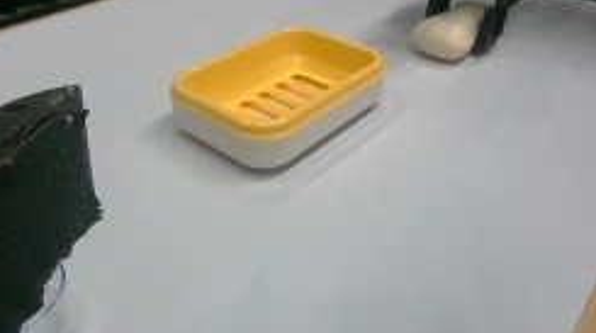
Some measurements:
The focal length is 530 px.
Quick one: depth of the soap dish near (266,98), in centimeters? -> 36.3 cm
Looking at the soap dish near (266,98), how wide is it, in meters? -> 0.136 m
